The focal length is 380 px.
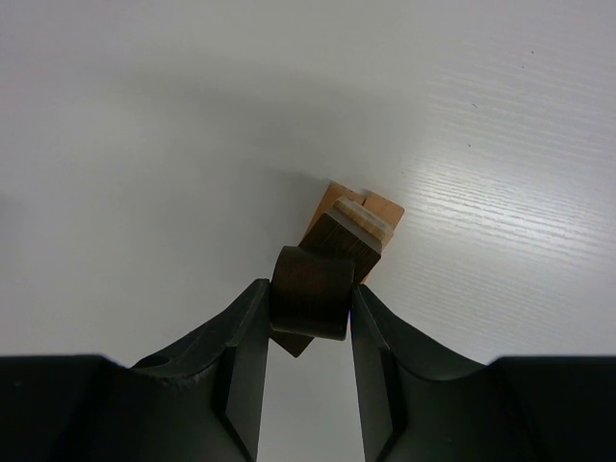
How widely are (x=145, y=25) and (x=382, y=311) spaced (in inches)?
10.25

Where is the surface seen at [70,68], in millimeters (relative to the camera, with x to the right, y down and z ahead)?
(-178, -121, 272)

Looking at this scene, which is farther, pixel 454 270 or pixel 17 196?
pixel 17 196

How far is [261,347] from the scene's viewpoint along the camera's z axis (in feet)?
0.390

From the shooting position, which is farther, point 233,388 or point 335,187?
point 335,187

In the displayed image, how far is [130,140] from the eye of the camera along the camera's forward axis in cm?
27.3

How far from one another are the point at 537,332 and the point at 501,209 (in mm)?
85

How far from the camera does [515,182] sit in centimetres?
23.1

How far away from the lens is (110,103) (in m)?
0.271

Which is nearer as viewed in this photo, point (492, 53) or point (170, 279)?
point (492, 53)

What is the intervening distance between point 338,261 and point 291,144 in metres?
0.130

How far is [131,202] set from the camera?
281mm

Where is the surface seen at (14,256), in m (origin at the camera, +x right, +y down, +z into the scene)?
(-0.248, 0.017, 0.309)

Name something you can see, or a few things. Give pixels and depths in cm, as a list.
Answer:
- dark brown rounded block [310,281]: 14.0 cm

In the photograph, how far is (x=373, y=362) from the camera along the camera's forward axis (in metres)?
0.089

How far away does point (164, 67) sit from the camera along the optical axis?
0.259 metres

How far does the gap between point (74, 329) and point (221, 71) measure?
0.240 m

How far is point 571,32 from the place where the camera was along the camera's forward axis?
0.213 m
